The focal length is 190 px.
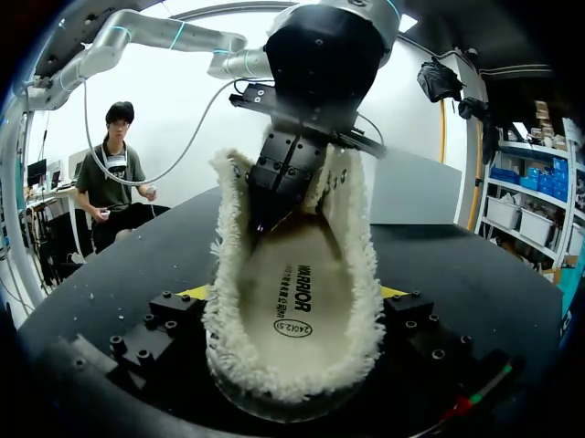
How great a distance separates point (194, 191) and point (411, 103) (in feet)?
6.708

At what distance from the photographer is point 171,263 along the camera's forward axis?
0.498 feet

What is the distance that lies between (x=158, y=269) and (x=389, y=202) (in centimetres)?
35.7

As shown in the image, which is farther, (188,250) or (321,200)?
(188,250)

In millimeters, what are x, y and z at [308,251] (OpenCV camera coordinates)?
(13, 28, 157)

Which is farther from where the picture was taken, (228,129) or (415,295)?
(228,129)

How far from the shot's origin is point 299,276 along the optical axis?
125 millimetres

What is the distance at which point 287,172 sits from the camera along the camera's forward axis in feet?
0.464

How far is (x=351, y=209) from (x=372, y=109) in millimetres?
1579

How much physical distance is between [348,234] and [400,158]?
284 mm

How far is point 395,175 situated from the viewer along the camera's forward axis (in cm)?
30.5

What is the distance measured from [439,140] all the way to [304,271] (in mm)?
1921

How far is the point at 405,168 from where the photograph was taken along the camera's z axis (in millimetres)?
302

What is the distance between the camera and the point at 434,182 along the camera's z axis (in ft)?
1.058

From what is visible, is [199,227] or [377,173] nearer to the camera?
[199,227]

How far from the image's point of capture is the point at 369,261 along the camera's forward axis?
8.1 centimetres

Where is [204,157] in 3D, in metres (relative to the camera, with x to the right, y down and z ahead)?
(-0.730, -0.494, 1.408)

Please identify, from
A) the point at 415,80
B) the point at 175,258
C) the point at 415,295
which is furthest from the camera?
the point at 415,80

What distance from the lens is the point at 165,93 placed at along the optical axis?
1.187 metres

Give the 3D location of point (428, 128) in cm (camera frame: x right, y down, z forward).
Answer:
(120.9, -80.1, 126.9)

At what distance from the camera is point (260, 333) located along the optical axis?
71mm

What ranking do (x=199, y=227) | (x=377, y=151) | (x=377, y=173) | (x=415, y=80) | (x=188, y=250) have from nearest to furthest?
(x=377, y=151) → (x=188, y=250) → (x=199, y=227) → (x=377, y=173) → (x=415, y=80)

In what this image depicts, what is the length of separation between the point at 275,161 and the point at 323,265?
0.284ft
